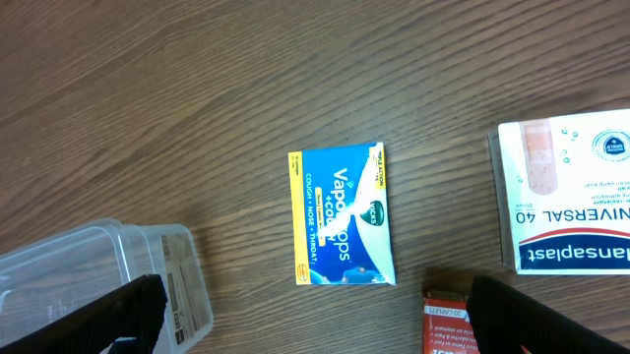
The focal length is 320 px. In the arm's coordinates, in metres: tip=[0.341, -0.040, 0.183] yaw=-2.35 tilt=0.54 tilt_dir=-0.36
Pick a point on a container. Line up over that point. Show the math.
Container: pixel (66, 269)
Going straight down, the gripper lands at: (362, 231)
Gap right in the image ≈ -0.345 m
Gap up in the image ≈ -0.059 m
Image right, in the arm's axes = (cos(yaw), sin(yaw)) = (cos(-2.35), sin(-2.35)) = (-0.703, -0.711)
Image up, in the arm's axes = (-sin(yaw), cos(yaw)) = (0.711, -0.703)
Move = gap right × image right + gap up × image up = -0.345 × (-0.703, -0.711) + (-0.059) × (0.711, -0.703) = (0.201, 0.287) m
New position = tip + move = (0.341, -0.040) + (0.201, 0.287) = (0.542, 0.247) m
Length of the move = √(0.201² + 0.287²) = 0.350 m
Lined up before the move (within 0.02 m)? 0.350 ≥ 0.02, so no
